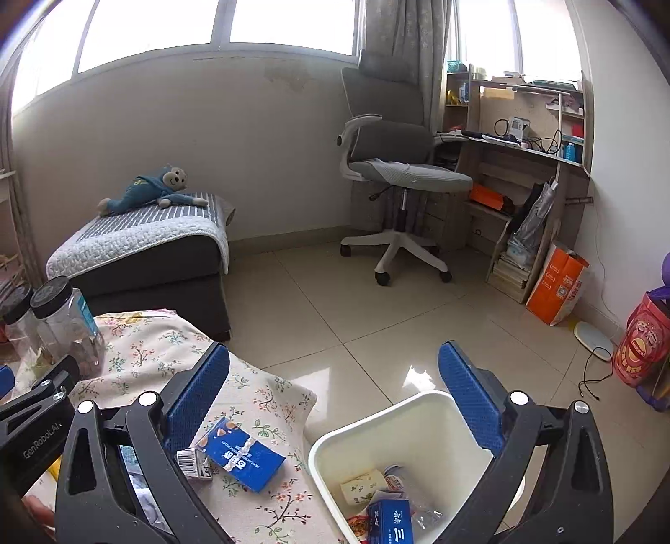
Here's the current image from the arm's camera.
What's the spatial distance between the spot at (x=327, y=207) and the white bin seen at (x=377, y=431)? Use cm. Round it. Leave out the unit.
124
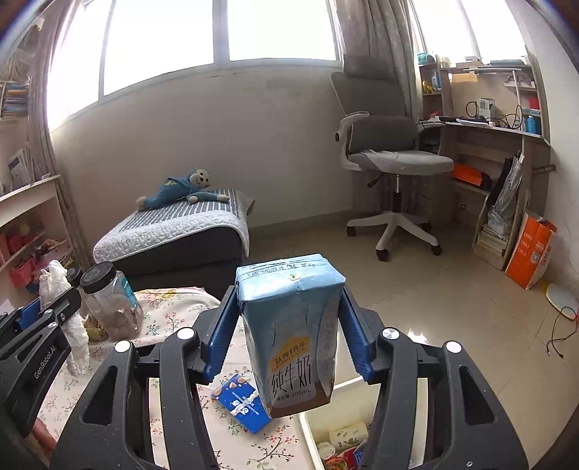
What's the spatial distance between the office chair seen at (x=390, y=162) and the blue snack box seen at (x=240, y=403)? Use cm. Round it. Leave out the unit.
90
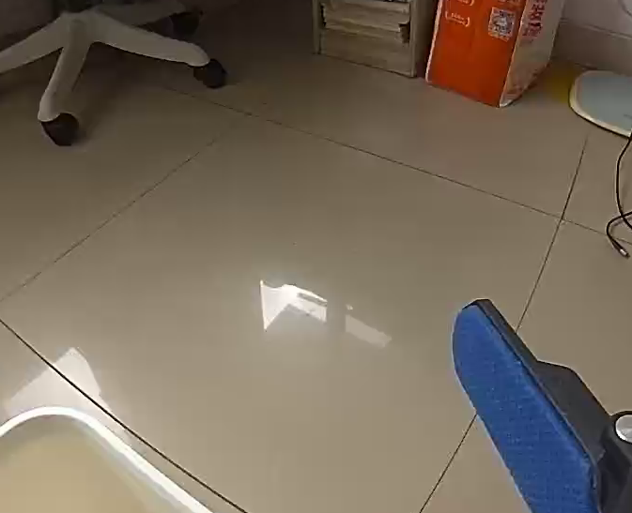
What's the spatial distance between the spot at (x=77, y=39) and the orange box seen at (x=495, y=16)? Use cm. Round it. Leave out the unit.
82
